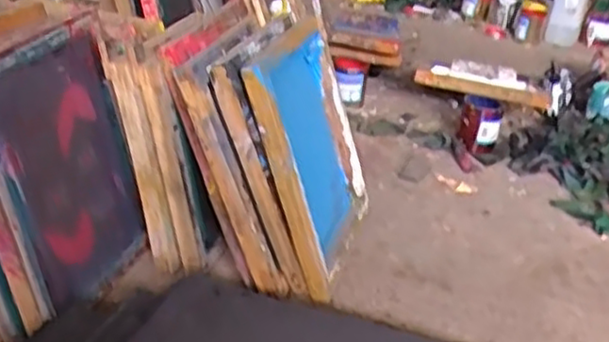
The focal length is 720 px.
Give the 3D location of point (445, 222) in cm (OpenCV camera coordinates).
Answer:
(30.3, 11.2, 153.9)

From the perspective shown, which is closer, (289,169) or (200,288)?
(200,288)

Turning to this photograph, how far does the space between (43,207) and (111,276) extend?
0.721 feet

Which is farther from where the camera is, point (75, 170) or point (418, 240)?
point (418, 240)

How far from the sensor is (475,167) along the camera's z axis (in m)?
1.758

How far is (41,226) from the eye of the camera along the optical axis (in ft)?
3.592

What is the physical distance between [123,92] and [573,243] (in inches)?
38.29

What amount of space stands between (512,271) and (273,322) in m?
0.630

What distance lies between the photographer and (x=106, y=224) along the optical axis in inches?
48.14

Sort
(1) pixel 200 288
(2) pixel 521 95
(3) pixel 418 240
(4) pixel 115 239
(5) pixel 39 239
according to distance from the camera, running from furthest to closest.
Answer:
(2) pixel 521 95, (3) pixel 418 240, (4) pixel 115 239, (5) pixel 39 239, (1) pixel 200 288

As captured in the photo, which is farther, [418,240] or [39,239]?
[418,240]

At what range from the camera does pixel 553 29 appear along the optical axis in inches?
99.21

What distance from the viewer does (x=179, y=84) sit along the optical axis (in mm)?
1106

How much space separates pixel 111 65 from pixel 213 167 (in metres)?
0.228

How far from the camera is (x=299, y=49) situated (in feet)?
4.348

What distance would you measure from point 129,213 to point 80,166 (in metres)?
0.156

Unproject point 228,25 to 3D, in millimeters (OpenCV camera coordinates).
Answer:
(-139, -267, 1310)

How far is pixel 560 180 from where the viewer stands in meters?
1.710

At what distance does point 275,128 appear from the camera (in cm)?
115.3

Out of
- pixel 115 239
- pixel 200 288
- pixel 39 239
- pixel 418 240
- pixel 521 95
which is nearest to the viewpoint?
pixel 200 288

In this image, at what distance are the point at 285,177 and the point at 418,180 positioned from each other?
597 millimetres

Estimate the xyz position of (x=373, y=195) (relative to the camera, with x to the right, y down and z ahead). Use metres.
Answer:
(0.153, 0.054, 1.578)

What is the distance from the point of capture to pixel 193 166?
119.7 cm
